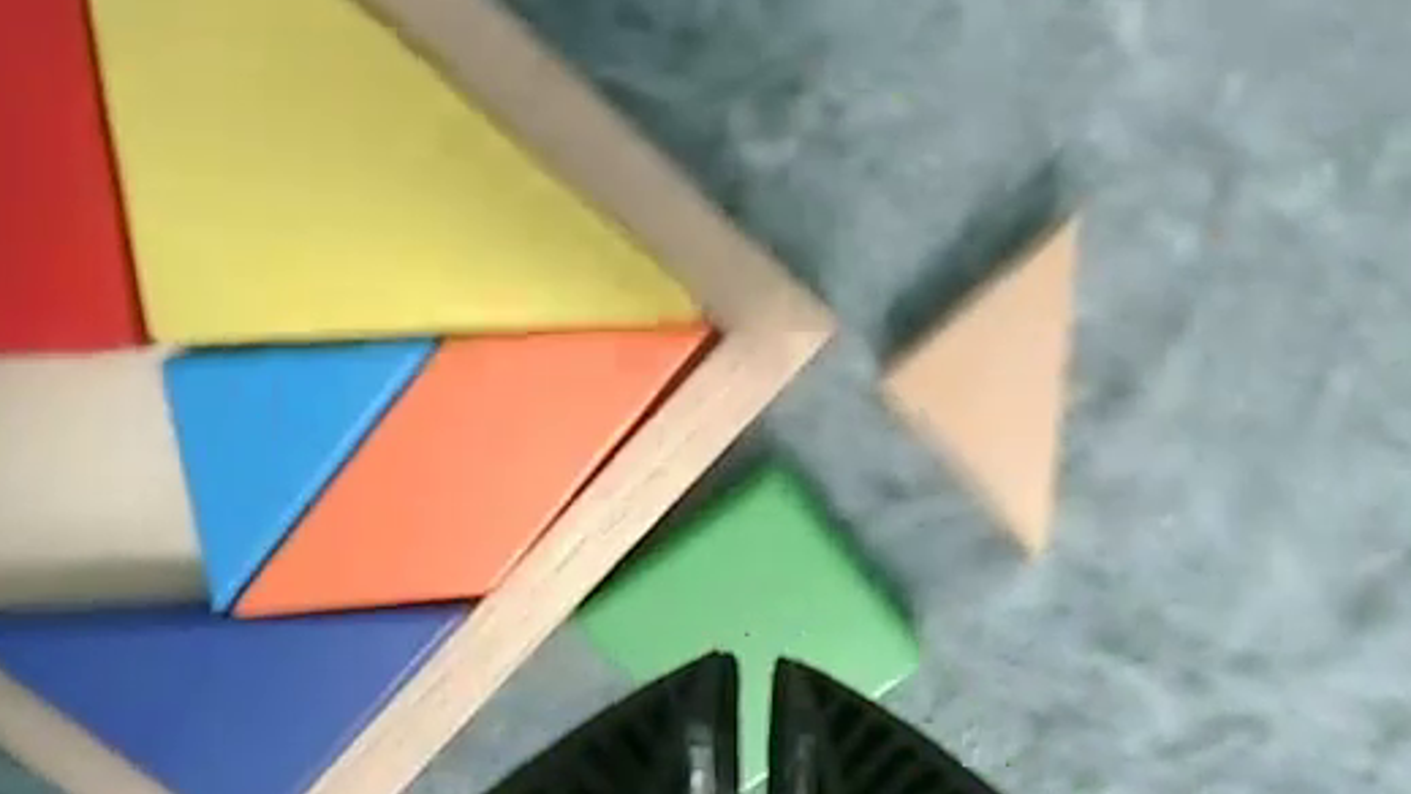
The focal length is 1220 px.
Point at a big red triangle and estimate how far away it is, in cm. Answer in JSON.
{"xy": [23, 265], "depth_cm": 15.2}
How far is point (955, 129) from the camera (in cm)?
16.3
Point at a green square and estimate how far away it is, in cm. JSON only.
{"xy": [762, 583], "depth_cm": 16.7}
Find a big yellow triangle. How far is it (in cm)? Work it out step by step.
Position in the image: (319, 191)
Edge pixels: (150, 322), (398, 40)
Size in the image = √((398 − 150)² + (322 − 40)²) = 376 px
Physical size ≈ 4.7 cm
Distance from the camera = focal length × physical size / size in the image = 1220 × 4.7 / 376 = 15.2 cm
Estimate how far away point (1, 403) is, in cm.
16.4
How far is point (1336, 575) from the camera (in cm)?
18.0
